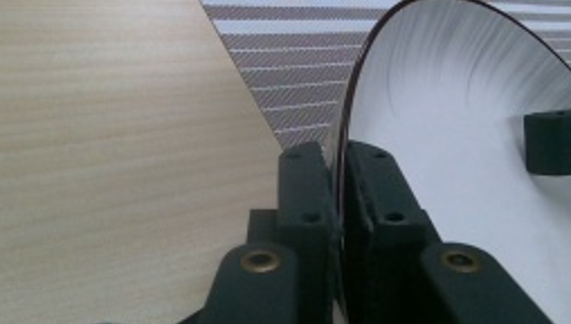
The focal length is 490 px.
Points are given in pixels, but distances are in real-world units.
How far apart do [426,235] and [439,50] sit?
120mm

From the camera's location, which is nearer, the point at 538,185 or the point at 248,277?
the point at 248,277

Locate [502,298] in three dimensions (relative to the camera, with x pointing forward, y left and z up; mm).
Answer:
(63, -28, -17)

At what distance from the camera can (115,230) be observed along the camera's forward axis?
0.162 meters

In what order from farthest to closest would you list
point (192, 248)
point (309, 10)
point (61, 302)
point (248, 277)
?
point (309, 10) → point (192, 248) → point (61, 302) → point (248, 277)

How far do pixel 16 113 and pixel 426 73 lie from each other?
0.149 m

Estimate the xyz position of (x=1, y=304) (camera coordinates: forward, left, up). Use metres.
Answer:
(0.136, 0.079, -0.040)

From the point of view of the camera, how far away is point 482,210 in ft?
0.605

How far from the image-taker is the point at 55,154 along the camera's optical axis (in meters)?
0.170

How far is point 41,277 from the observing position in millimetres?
144

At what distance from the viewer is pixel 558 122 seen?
172 millimetres

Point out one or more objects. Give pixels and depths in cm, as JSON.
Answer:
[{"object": "plate", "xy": [484, 142], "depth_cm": 18.9}]

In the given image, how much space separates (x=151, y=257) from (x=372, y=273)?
0.332ft

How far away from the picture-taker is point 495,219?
0.186m

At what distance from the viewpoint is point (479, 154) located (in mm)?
188

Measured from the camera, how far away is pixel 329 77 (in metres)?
0.255

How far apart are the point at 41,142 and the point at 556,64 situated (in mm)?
200

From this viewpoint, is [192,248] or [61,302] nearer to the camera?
[61,302]
